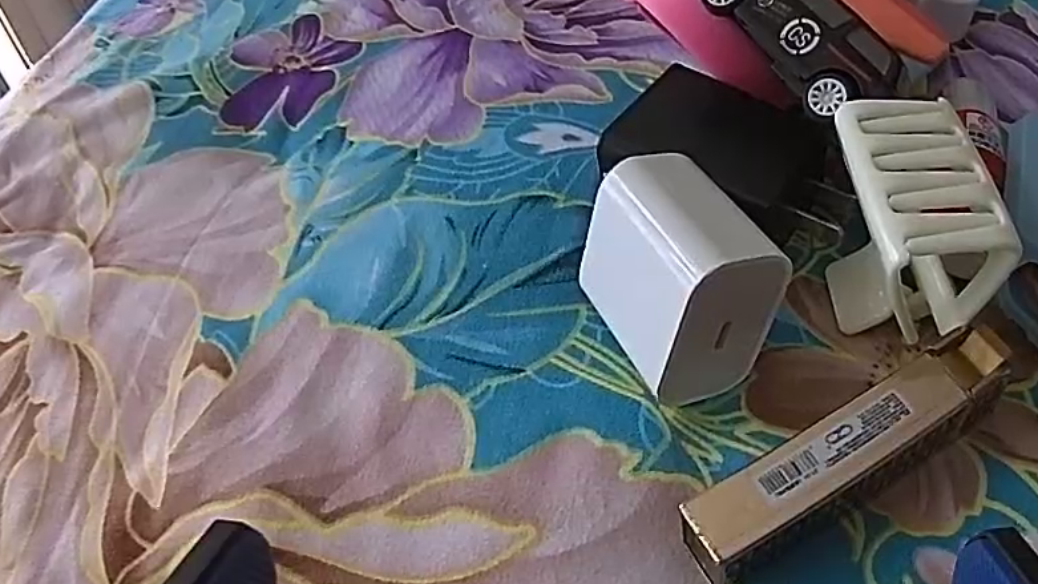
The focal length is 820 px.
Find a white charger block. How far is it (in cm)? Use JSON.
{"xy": [677, 272], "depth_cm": 16.7}
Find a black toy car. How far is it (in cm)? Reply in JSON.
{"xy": [826, 56], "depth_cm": 19.3}
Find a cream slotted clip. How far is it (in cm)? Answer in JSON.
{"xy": [928, 200], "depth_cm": 16.4}
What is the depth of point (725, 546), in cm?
14.6
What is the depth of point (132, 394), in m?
0.217
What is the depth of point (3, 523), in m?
0.191
